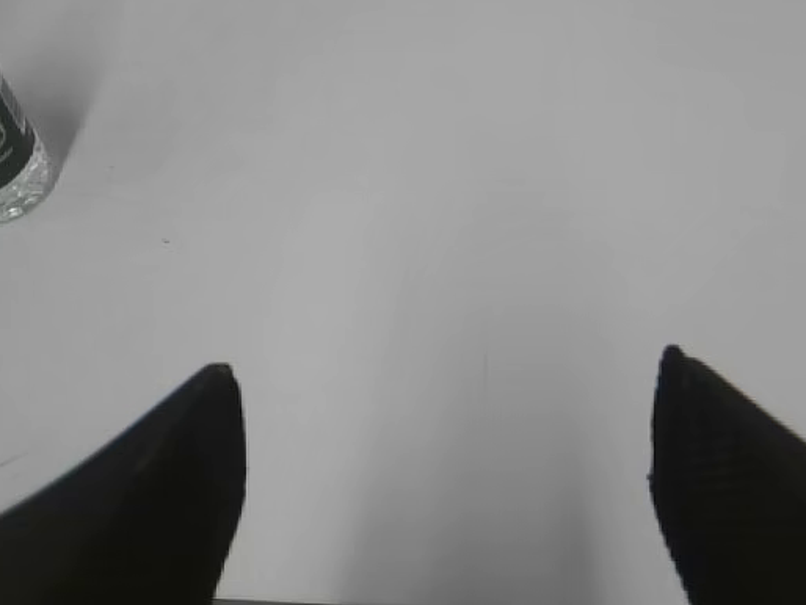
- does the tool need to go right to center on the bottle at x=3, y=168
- no
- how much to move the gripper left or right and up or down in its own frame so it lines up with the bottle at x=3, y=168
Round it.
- You'd move 20 centimetres left and 4 centimetres down.
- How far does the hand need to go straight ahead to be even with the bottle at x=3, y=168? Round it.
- The bottle at x=3, y=168 is 25 centimetres ahead.
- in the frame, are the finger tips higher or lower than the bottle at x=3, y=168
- The finger tips are lower in the frame.
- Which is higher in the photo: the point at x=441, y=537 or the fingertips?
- The fingertips are higher in the photo.
